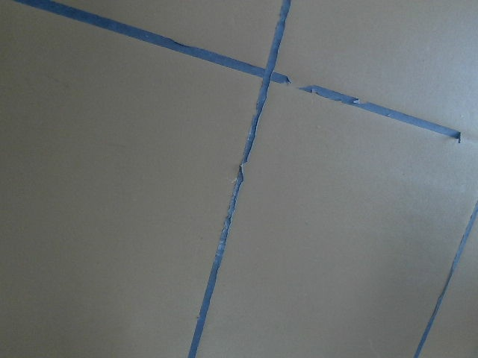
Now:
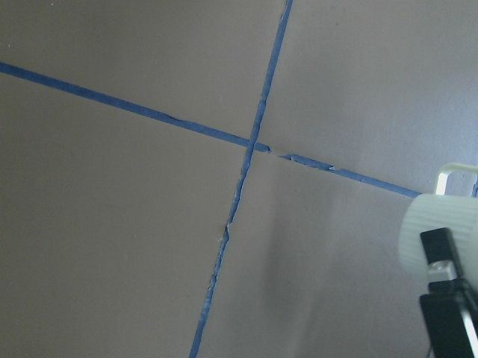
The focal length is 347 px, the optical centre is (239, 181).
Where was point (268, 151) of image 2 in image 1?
[286, 82]
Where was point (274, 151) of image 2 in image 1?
[293, 82]
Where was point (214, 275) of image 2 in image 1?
[228, 217]
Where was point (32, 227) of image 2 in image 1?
[32, 169]
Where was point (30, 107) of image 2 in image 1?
[14, 32]
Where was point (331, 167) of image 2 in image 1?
[355, 100]
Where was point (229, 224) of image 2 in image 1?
[243, 164]
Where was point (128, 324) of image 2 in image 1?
[141, 267]
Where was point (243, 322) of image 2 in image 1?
[258, 263]
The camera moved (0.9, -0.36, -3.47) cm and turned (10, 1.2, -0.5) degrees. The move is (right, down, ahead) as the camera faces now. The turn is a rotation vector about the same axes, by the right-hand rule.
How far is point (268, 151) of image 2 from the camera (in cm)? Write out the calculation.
Same point in image 1: (286, 82)
Lens distortion: small
With the camera's turn undone = (286, 82) rotated by (-10, -1.2, 0.5) degrees = (278, 146)
Disparity in x = 278 - 268 = 10 px
Pixels from centre = 278 - 239 = 39 px
Depth = (focal length × move right - pixels from centre × move ahead) / disparity = (347 × 0.9 - 39 × (-3.47)) / 10 = (312.3 - (-135.33)) / 10 = 447.63 / 10 = 44.8 cm
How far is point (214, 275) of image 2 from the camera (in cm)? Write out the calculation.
Same point in image 1: (228, 217)
Lens distortion: small
With the camera's turn undone = (228, 217) rotated by (-10, -1.2, 0.5) degrees = (220, 280)
Disparity in x = 220 - 214 = 6 px, too small to triangulate
Depth ≈ 44.4 cm
